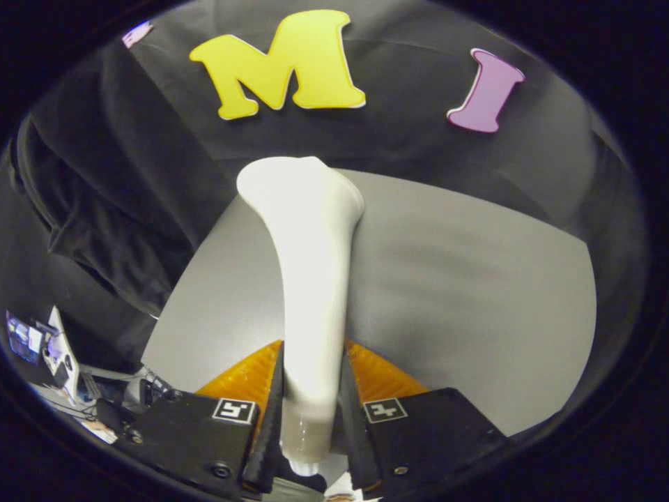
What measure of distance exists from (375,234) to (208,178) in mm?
186

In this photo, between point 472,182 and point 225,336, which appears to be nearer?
point 225,336

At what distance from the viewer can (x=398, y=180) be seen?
0.277 m

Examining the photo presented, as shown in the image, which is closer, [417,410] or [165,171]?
[417,410]

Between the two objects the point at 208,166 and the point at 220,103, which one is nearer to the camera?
the point at 208,166

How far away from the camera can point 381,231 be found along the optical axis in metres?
0.230

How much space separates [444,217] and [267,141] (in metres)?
0.461

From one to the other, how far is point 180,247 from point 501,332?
342 millimetres

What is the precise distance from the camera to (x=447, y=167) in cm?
51.6

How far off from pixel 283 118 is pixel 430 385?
57.3 centimetres

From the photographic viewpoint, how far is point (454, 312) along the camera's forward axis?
178 millimetres

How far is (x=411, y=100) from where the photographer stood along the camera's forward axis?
14.01 inches

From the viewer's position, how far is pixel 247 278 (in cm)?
20.4

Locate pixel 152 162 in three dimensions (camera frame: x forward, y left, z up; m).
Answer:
(0.127, 0.145, 0.086)

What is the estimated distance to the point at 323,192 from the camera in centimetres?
18.1

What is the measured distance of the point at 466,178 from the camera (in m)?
0.535

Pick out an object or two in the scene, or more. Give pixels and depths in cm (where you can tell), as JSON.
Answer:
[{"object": "dark garment", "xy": [107, 209]}, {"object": "small lit screen", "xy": [25, 338]}, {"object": "white garment steamer", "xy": [309, 279], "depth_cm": 14.6}, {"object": "grey tabletop", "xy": [456, 293], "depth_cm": 18.8}]

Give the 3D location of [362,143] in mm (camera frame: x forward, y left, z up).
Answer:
(482, -69, 288)
